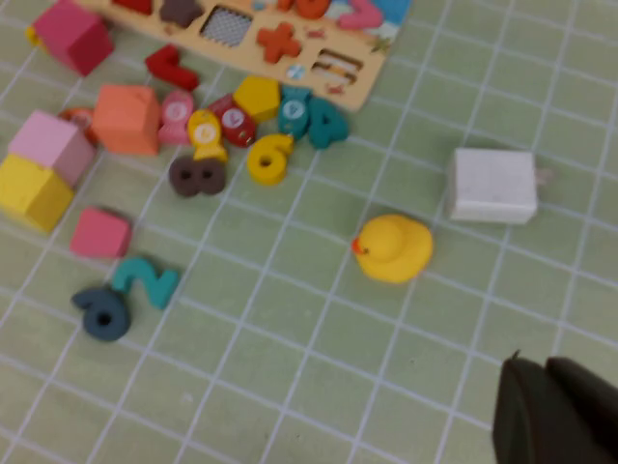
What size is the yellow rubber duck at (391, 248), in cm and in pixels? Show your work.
Actual size ~ 5.0 cm
Edge pixels: (377, 279), (408, 216)
Size in the image = sqrt((408 - 377)**2 + (279 - 216)**2) = 70 px
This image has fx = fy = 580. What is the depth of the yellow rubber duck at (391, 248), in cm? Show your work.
Depth = focal length * actual size / size in the image = 580 * 5.0 / 70 = 41.4 cm
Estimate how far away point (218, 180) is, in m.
0.427
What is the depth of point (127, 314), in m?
0.393
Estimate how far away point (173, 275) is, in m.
0.402
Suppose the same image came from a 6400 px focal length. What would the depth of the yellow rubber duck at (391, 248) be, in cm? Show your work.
Depth = focal length * actual size / size in the image = 6400 * 5.0 / 70 = 457.1 cm
